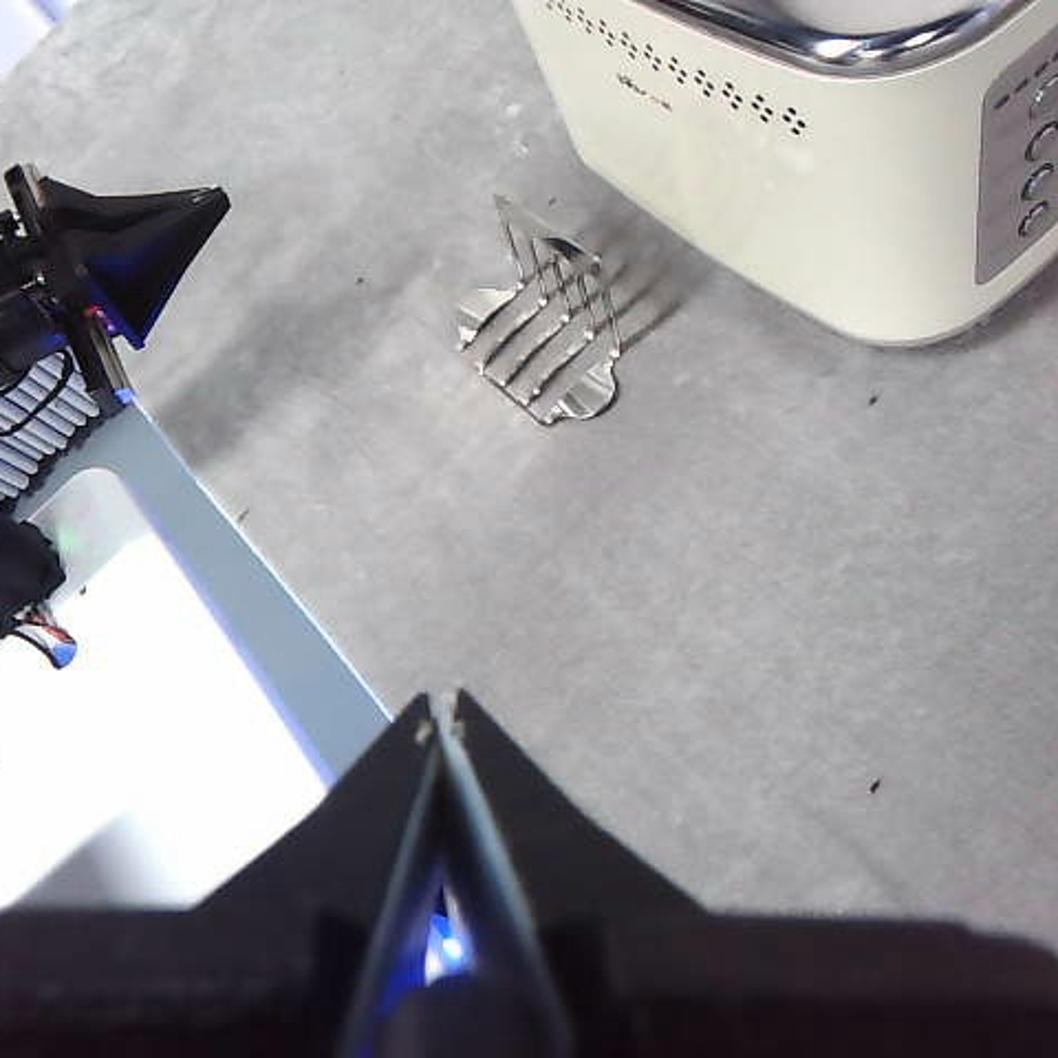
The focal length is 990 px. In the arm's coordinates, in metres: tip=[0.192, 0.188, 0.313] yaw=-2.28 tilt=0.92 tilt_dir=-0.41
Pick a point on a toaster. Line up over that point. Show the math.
Toaster: pixel (825, 155)
Where the gripper would land: (725, 966)
Gap right in the image ≈ 0.078 m
Gap up in the image ≈ 0.236 m
Image right, in the arm's axes = (cos(yaw), sin(yaw)) = (cos(-2.28), sin(-2.28)) = (-0.651, -0.759)
Image up, in the arm's axes = (-sin(yaw), cos(yaw)) = (0.759, -0.651)
Move = gap right × image right + gap up × image up = 0.078 × (-0.651, -0.759) + 0.236 × (0.759, -0.651) = (0.128, -0.213) m
New position = tip + move = (0.192, 0.188) + (0.128, -0.213) = (0.320, -0.025) m
Length of the move = √(0.128² + (-0.213)²) = 0.249 m
Lined up to begin with (within 0.02 m)? 0.249 ≥ 0.02, so no
